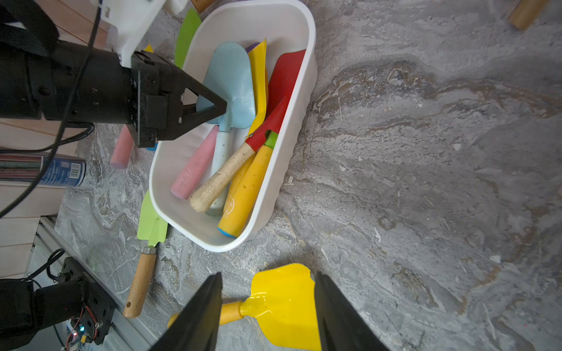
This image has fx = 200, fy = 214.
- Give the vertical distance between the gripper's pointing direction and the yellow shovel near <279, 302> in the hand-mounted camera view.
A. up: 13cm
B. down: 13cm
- B
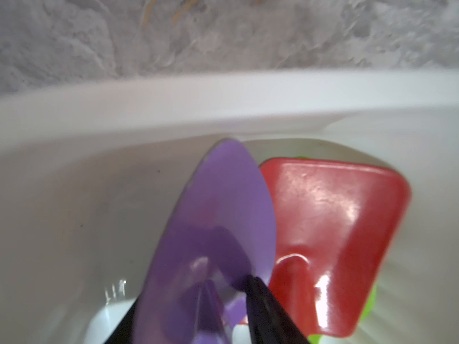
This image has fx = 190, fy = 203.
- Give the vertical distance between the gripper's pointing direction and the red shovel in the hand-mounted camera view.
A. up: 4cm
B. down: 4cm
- A
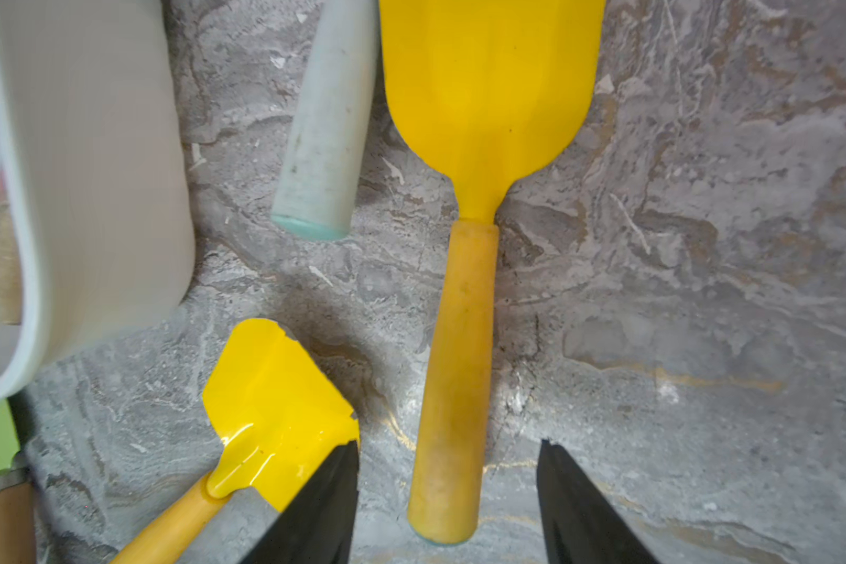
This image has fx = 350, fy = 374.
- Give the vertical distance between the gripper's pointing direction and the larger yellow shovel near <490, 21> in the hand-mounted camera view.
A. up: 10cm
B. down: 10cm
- A
